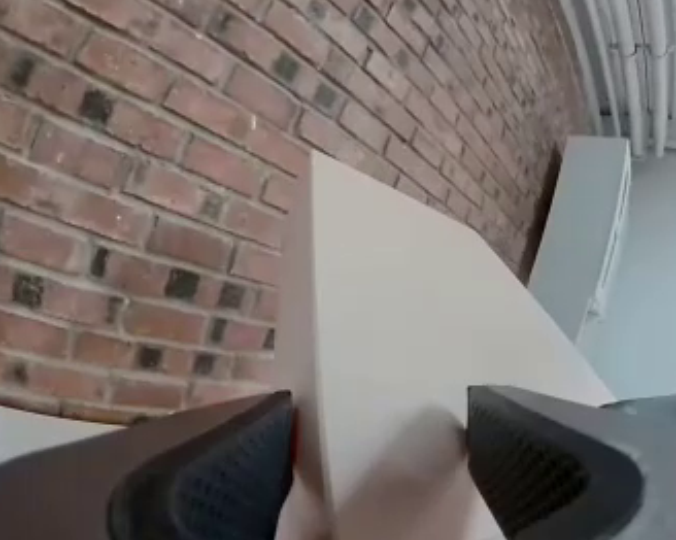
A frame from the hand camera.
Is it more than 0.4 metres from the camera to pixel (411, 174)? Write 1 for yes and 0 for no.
1
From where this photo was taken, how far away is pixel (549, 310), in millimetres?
roughly 997 millimetres
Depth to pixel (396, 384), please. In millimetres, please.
roughly 102 millimetres
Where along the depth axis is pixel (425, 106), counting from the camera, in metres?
roughly 0.597 metres
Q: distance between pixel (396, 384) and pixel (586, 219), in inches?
roughly 49.5 inches
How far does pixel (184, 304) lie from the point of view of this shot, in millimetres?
roughly 433 millimetres
